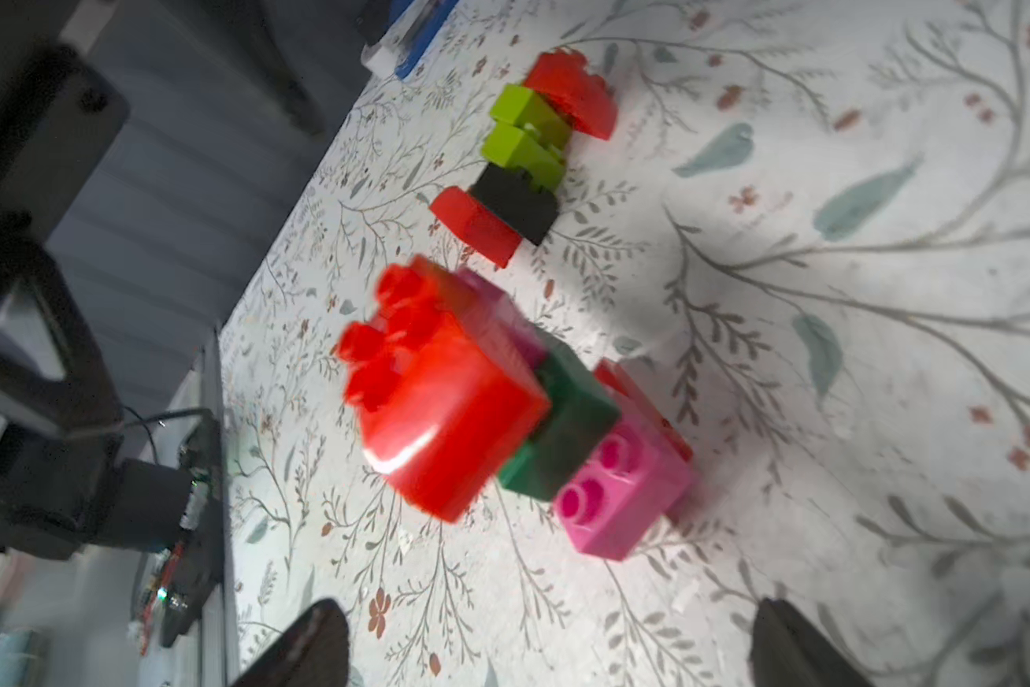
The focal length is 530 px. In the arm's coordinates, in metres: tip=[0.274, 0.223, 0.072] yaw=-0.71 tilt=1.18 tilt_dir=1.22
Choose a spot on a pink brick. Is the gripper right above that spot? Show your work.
Pink brick: at (633, 478)
Going straight down, the gripper lands at: (726, 656)
Gap right in the image ≈ 0.000 m
Gap up in the image ≈ 0.033 m
Image right, in the arm's axes = (cos(yaw), sin(yaw)) = (cos(-0.71), sin(-0.71)) = (0.758, -0.652)
Image up, in the arm's axes = (-sin(yaw), cos(yaw)) = (0.652, 0.758)
Move = gap right · image right + gap up · image up = 0.000 · (0.758, -0.652) + 0.033 · (0.652, 0.758) = (0.022, 0.025) m
Goal = tip + move = (0.274, 0.223) + (0.022, 0.025) = (0.296, 0.248) m
Distance to move = √(0.022² + 0.025²) = 0.033 m
Lined up (within 0.02 m)? 0.033 ≥ 0.02, so no
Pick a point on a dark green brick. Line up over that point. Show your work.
Dark green brick: at (559, 445)
Going straight down, the gripper lands at: (726, 656)
Gap right in the image ≈ -0.010 m
Gap up in the image ≈ 0.039 m
Image right, in the arm's axes = (cos(yaw), sin(yaw)) = (cos(-0.71), sin(-0.71)) = (0.758, -0.652)
Image up, in the arm's axes = (-sin(yaw), cos(yaw)) = (0.652, 0.758)
Move = gap right · image right + gap up · image up = -0.010 · (0.758, -0.652) + 0.039 · (0.652, 0.758) = (0.018, 0.036) m
Goal = tip + move = (0.274, 0.223) + (0.018, 0.036) = (0.292, 0.259) m
Distance to move = √(0.018² + 0.036²) = 0.040 m
Lined up before moving (within 0.02 m)? 0.040 ≥ 0.02, so no
